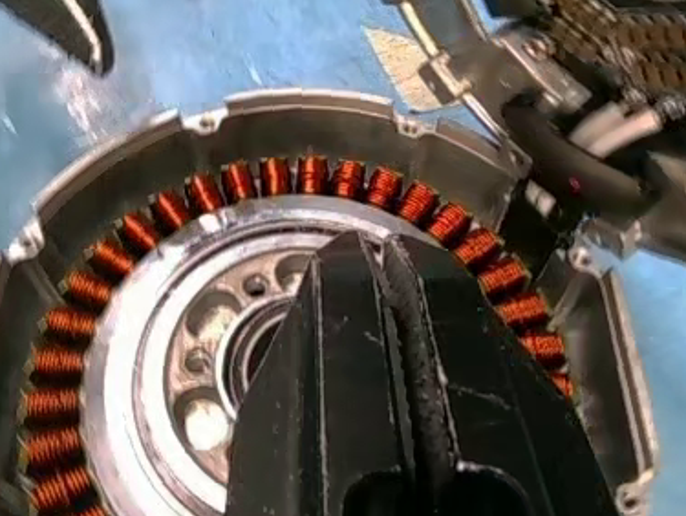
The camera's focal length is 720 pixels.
Operator: Find the depth of pixel x=244, y=8. (Unit: cm) No need to be exact.
Robot: 18 centimetres.
Operator: Find the depth of pixel x=192, y=15. (Unit: cm) No need to be exact.
Robot: 18 centimetres.
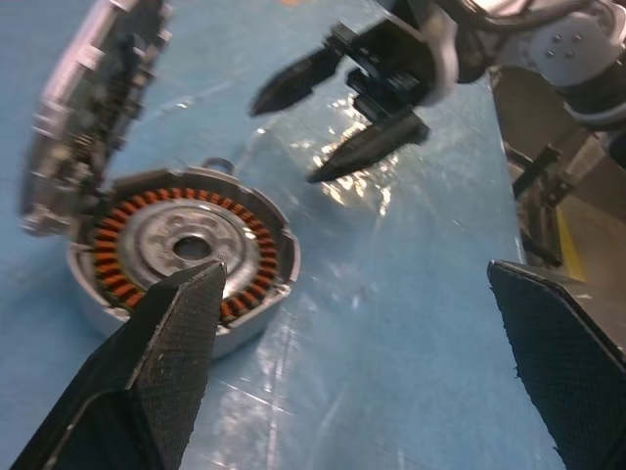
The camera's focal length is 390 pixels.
Operator: Find the depth of pixel x=339, y=302. (Unit: cm) No need to be exact.
Robot: 22 centimetres.
Operator: Find the depth of pixel x=180, y=326. (Unit: cm) No need to be exact.
Robot: 8 centimetres.
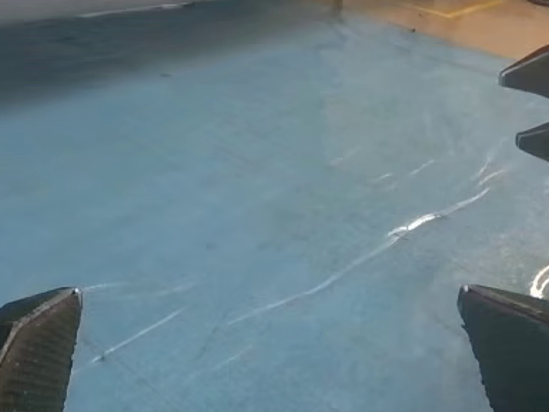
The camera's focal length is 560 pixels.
Operator: Find the depth of pixel x=77, y=43. (Unit: cm) No need to be exact.
Robot: 51 centimetres.
Operator: Find the depth of pixel x=407, y=216. (Unit: cm) No need to be exact.
Robot: 31 centimetres.
